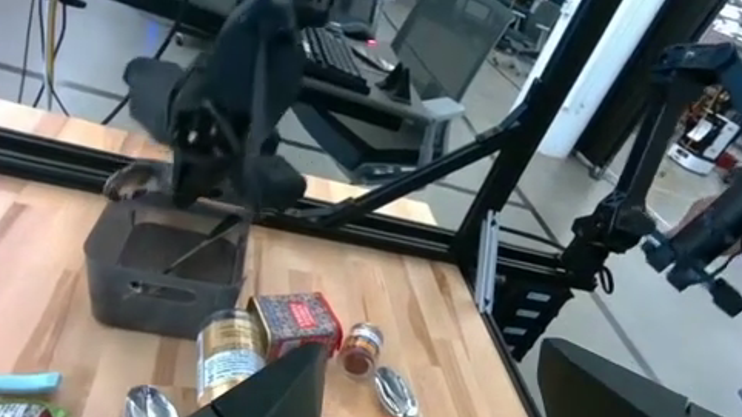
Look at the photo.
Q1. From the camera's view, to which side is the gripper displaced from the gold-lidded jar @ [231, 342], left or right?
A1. right

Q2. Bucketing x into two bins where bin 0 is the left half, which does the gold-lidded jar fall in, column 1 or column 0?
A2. column 0

